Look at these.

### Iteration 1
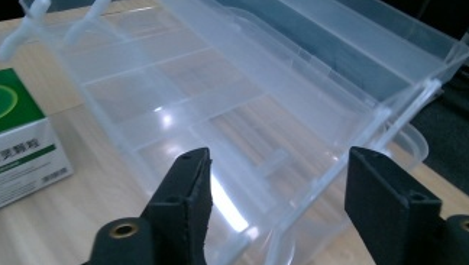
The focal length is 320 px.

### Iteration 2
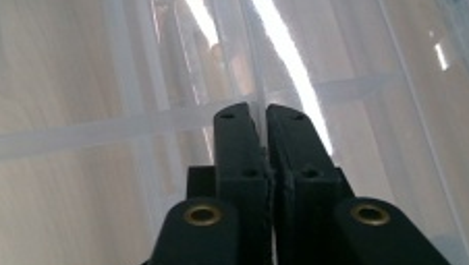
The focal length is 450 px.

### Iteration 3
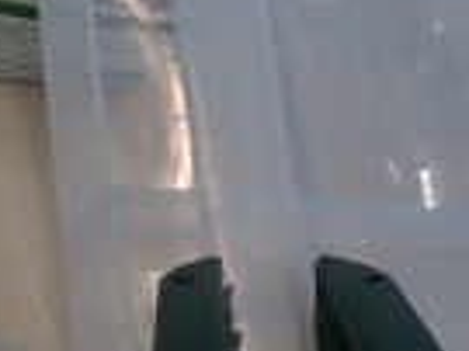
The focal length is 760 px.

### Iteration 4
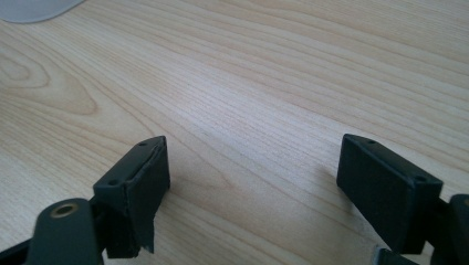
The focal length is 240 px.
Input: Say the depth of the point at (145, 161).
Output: 7.2 cm
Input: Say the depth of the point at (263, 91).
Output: 13.1 cm
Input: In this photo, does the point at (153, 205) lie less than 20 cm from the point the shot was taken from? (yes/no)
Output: yes
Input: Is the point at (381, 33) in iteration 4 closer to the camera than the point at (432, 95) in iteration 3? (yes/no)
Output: yes
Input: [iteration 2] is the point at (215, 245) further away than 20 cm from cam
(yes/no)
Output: no
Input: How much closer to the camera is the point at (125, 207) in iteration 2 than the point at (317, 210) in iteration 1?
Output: 6.2 cm
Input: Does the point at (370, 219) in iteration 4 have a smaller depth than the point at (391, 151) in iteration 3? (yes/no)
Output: yes
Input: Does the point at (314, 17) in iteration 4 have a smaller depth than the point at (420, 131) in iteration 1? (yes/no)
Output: yes
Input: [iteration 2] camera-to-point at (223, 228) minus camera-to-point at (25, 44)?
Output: -18.9 cm
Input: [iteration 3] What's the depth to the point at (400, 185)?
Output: 19.2 cm
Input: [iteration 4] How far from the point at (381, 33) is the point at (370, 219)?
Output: 13.2 cm
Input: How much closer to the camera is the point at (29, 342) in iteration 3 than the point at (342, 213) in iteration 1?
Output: 7.3 cm
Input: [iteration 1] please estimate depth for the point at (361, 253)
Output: 28.9 cm
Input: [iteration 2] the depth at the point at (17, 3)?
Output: 26.3 cm
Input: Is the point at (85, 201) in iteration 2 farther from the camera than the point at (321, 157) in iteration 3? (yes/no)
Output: yes
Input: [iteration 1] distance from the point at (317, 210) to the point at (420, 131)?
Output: 140.2 cm
